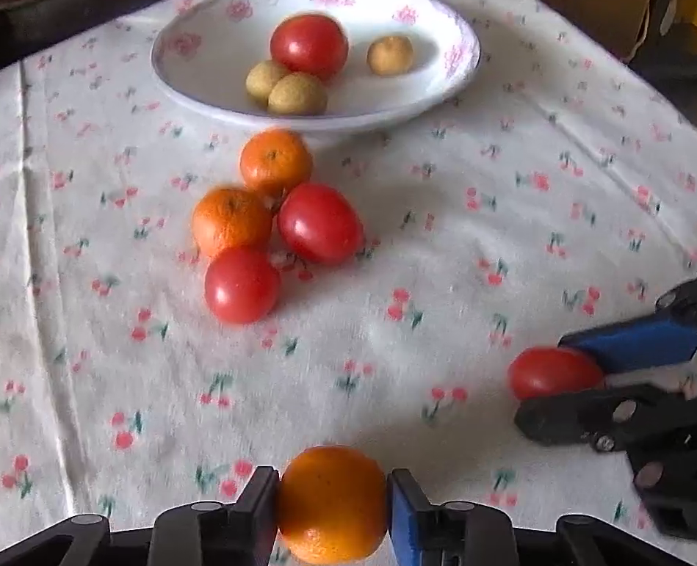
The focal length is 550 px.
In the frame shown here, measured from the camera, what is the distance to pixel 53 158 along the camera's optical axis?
269 mm

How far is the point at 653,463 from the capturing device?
0.108 m

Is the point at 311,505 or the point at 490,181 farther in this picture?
the point at 490,181

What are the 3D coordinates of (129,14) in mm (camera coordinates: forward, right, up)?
(398, -180, 232)

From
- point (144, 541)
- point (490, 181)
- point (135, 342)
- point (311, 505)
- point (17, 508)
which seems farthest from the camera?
point (490, 181)

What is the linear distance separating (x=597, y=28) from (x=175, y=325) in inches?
24.27

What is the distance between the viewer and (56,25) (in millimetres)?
394

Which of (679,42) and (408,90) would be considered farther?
(679,42)

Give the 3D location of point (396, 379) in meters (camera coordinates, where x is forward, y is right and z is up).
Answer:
(0.195, 0.017, -0.035)

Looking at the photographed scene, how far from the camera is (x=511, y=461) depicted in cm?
17.7

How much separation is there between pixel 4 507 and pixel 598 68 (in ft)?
1.398

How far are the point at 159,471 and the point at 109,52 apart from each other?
0.308m

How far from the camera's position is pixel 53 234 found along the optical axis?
0.233 meters

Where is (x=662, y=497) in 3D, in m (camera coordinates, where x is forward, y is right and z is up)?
(0.100, 0.070, -0.045)

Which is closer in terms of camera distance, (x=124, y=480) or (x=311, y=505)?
(x=311, y=505)

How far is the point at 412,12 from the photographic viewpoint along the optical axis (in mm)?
329

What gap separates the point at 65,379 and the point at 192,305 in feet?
0.192

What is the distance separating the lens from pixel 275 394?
18.9 centimetres

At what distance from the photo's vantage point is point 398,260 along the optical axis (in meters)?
0.229

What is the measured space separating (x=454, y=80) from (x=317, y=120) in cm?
8.2

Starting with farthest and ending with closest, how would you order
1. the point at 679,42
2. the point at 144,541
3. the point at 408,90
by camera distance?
the point at 679,42
the point at 408,90
the point at 144,541

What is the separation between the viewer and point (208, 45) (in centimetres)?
31.1
